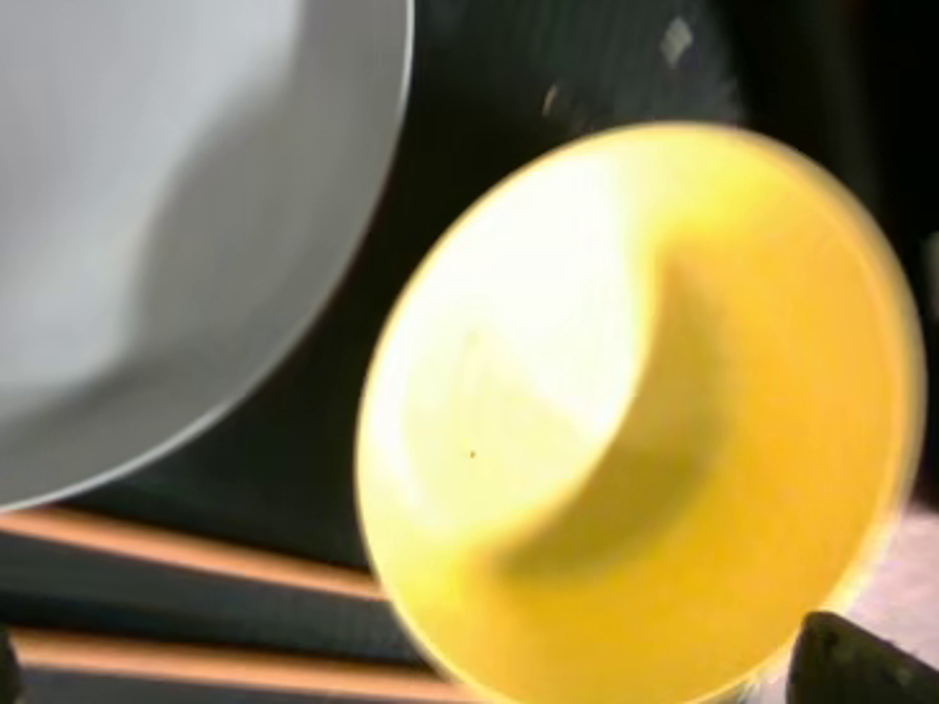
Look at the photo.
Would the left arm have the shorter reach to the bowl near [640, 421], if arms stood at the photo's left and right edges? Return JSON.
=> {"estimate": "no"}
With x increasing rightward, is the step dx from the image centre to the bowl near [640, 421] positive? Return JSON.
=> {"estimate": "yes"}
